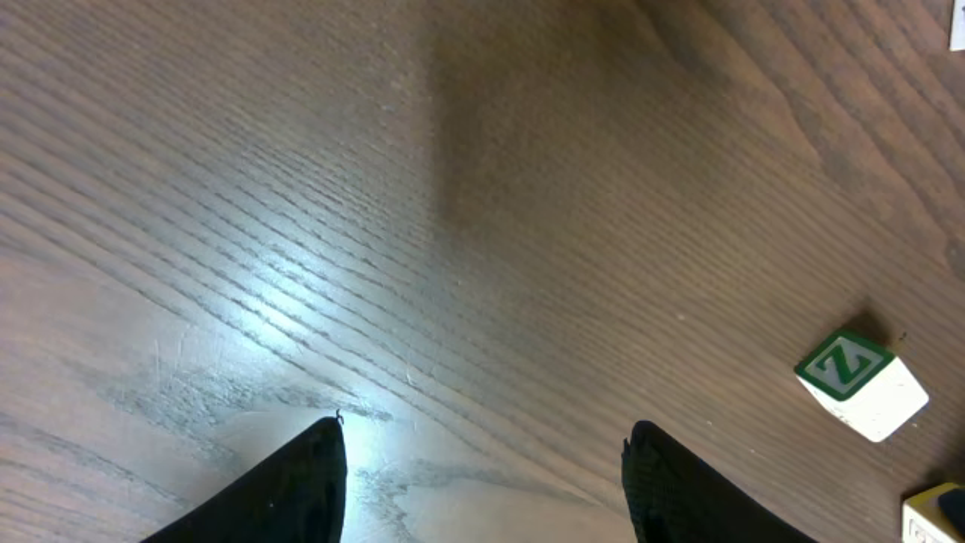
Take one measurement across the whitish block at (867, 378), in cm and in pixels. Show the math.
Actual size ≈ 3.4 cm
Edges: (831, 411), (894, 355)
Apparent size = √((894 - 831)² + (411 - 355)²) = 84 px
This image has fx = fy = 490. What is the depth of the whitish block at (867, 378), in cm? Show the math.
Distance from the camera = focal length × actual size / apparent size = 490 × 3.4 / 84 = 19.8 cm
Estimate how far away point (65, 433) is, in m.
0.192
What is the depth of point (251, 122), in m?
0.170
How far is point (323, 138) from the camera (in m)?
0.175
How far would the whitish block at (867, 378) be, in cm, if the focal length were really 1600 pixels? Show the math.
Distance from the camera = focal length × actual size / apparent size = 1600 × 3.4 / 84 = 64.8 cm
